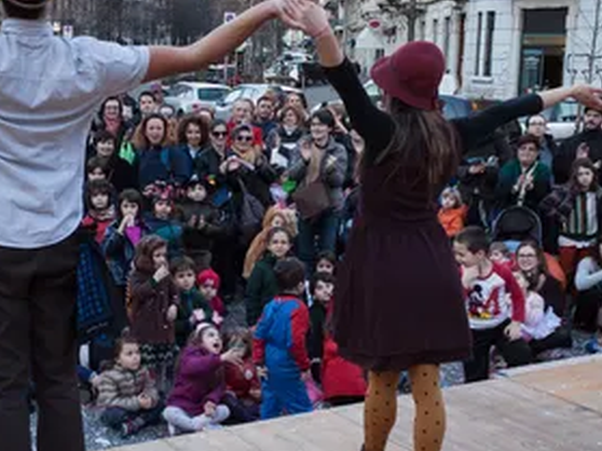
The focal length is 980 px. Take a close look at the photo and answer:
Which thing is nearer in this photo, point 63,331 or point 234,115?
point 63,331

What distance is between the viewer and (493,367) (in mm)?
7572

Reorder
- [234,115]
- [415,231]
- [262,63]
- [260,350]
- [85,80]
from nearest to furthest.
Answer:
1. [85,80]
2. [415,231]
3. [260,350]
4. [234,115]
5. [262,63]

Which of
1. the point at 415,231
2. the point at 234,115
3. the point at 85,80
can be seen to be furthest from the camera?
the point at 234,115

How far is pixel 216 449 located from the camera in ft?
13.5

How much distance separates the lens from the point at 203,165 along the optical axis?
9.03 metres

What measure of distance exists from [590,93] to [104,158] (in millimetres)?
5909

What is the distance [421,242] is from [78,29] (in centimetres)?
5422

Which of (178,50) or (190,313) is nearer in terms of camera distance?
(178,50)

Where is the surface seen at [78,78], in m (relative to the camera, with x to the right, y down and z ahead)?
(-0.65, -0.43, 2.81)

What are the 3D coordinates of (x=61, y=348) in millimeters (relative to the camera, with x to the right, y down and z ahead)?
(-736, 379, 2952)

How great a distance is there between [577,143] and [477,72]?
2475 cm

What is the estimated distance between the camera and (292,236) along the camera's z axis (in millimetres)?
8458

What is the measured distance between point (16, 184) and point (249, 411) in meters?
3.91

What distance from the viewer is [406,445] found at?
432 centimetres

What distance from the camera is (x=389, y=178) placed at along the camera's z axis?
3418mm

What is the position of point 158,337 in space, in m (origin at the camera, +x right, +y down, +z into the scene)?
(-1.04, 0.82, 7.05)

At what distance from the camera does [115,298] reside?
9.90ft

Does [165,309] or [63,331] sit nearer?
[63,331]

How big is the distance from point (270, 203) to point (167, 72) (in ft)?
20.6

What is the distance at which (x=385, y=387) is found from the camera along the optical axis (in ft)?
12.0

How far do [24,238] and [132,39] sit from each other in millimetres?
60286

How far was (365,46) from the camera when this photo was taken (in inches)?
873
